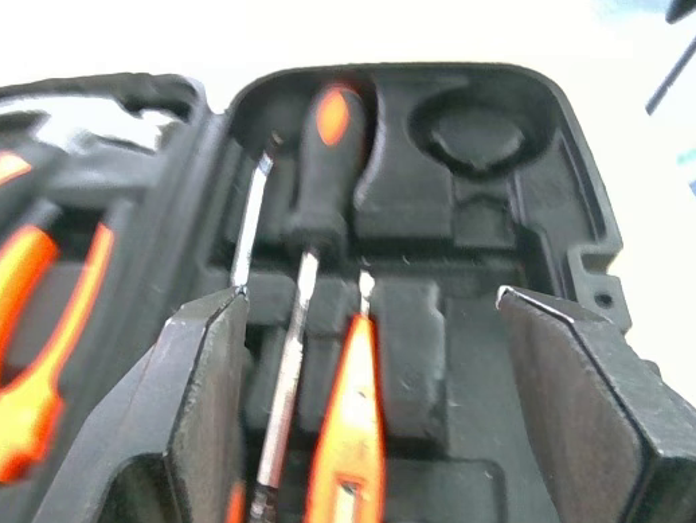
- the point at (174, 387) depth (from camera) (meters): 0.065
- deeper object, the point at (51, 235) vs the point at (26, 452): point at (51, 235)
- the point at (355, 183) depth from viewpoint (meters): 0.198
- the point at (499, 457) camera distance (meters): 0.146
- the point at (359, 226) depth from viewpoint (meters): 0.186
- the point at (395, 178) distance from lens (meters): 0.196
